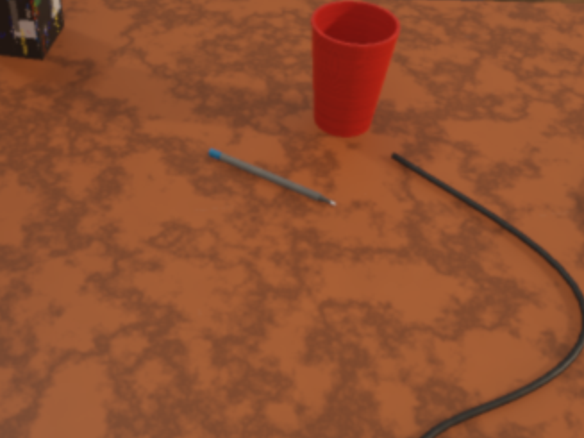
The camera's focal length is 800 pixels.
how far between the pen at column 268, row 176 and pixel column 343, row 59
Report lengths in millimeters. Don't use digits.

One hundred twenty-two millimetres

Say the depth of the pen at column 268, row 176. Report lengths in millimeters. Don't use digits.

Seven hundred eighteen millimetres

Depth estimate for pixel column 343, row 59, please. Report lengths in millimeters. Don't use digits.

Seven hundred five millimetres

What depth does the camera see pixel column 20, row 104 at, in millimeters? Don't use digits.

Seven hundred seventy-nine millimetres

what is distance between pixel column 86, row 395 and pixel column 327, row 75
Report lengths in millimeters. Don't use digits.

Three hundred fifty-one millimetres

